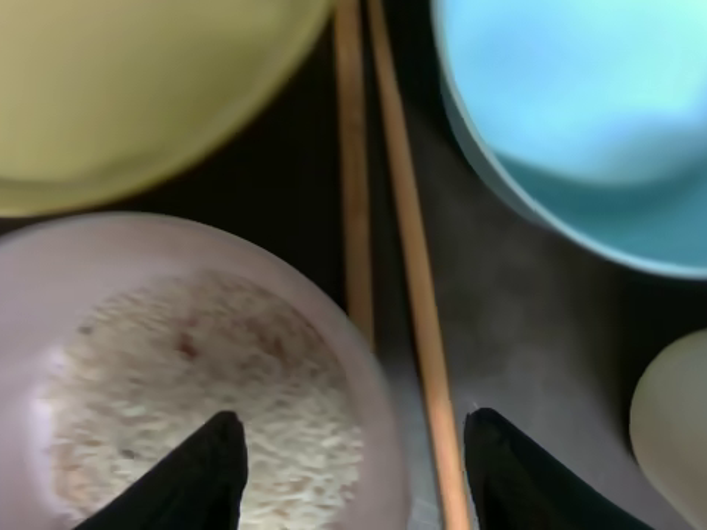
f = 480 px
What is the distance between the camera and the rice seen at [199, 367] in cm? 13.3 cm
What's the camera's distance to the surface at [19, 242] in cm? 12.0 cm
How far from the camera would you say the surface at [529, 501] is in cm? 6.2 cm
